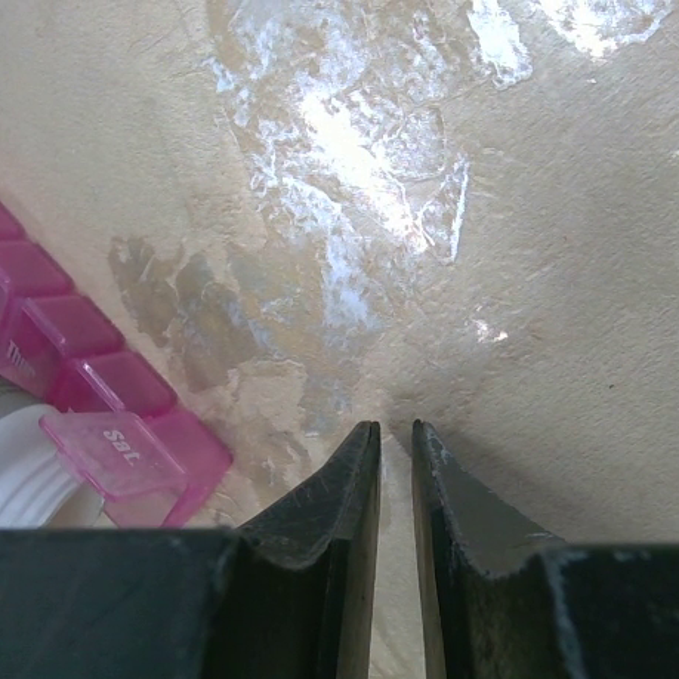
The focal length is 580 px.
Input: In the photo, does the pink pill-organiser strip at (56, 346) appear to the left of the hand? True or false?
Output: true
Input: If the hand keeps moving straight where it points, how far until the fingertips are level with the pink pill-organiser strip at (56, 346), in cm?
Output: 3.5 cm
